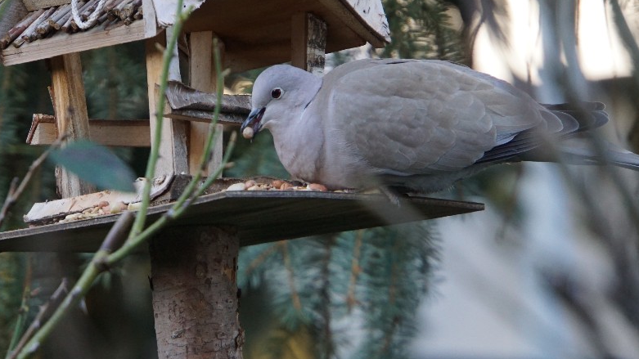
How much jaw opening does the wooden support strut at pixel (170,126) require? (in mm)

26 mm

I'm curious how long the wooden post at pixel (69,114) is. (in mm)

108 mm

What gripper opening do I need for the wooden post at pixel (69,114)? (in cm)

2.3 cm

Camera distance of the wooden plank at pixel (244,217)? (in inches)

36.3 in

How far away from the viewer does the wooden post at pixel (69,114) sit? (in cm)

99.8 cm

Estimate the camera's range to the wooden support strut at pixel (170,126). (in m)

0.962 m

